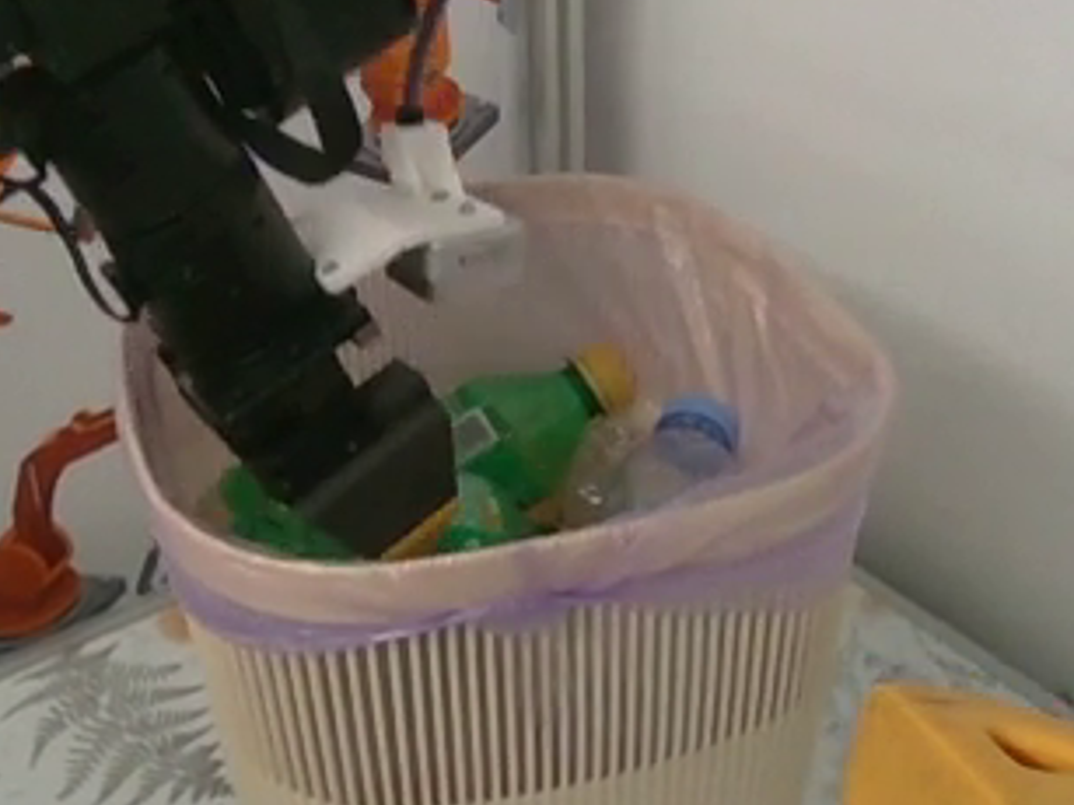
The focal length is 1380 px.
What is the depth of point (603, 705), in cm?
41.7
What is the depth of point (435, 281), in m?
0.490
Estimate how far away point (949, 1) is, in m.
0.703
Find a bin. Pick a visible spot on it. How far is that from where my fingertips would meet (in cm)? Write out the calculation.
Where the fingertips would meet: at (393, 758), depth ≈ 9.4 cm
Bin: at (523, 750), depth ≈ 41.9 cm
Forward = object depth − fingertip depth = 41.9 − 9.4 = 32.5 cm
Right of the fingertips ≈ 4.1 cm
Down from the fingertips ≈ 11.7 cm
Straight-line distance = √(forward² + right² + down²) = √(32.5² + 4.1² + 11.7²) = 34.8 cm
